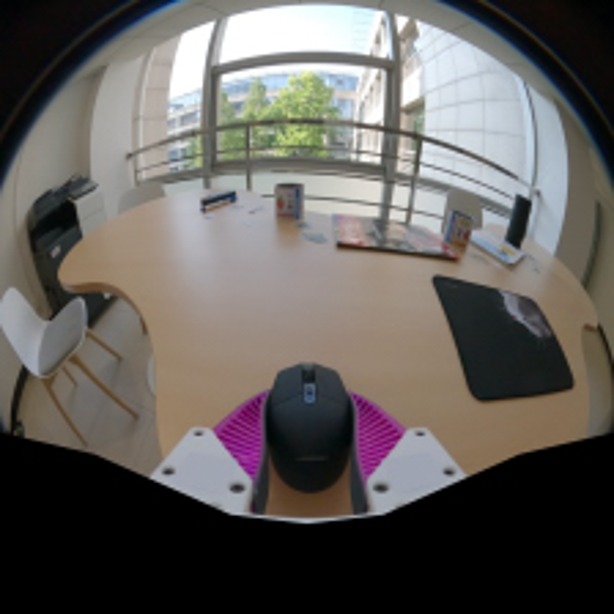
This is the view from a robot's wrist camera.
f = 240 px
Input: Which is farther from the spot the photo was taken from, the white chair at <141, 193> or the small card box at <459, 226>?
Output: the white chair
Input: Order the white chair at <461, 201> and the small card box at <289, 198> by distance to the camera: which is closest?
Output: the small card box
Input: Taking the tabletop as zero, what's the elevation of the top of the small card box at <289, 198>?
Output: approx. 8.0 cm
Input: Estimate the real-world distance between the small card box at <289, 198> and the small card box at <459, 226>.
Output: approx. 42.3 cm
